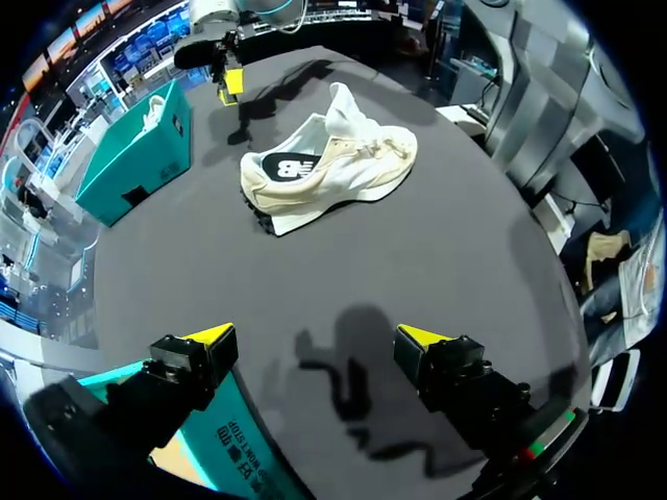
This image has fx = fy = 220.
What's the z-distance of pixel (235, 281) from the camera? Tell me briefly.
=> From the viewpoint of this photo, pixel (235, 281) is 29.5 cm away.
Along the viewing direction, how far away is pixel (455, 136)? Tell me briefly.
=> From the viewpoint of this photo, pixel (455, 136) is 38.7 cm away.
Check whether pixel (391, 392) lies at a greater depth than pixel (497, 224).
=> no
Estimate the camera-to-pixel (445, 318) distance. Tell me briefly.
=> From where the picture was taken, pixel (445, 318) is about 25.5 cm away.
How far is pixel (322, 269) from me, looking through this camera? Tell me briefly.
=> Seen from the camera, pixel (322, 269) lies at a depth of 29.4 cm.
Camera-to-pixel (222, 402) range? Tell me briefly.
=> In camera coordinates, pixel (222, 402) has a depth of 18.1 cm.
